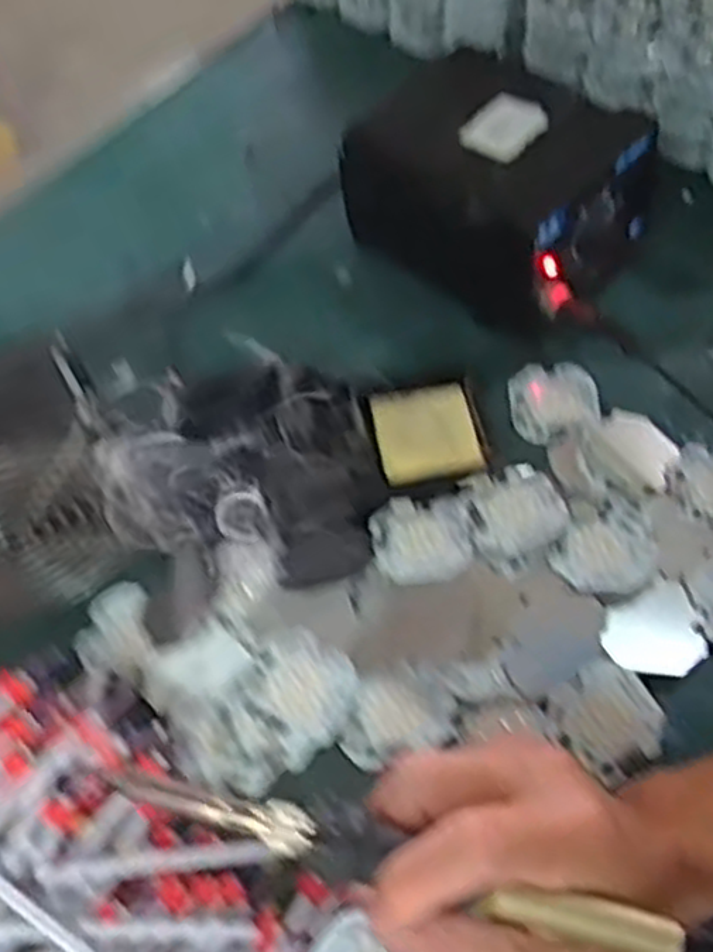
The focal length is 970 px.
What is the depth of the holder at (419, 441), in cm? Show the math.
Edges: (374, 447), (482, 428)
True size ≈ 5.7 cm
Size in pixels = √((482 - 374)² + (447 - 428)²) = 110 px
Distance = focal length · true size / size in pixels = 970 · 5.7 / 110 = 50.3 cm
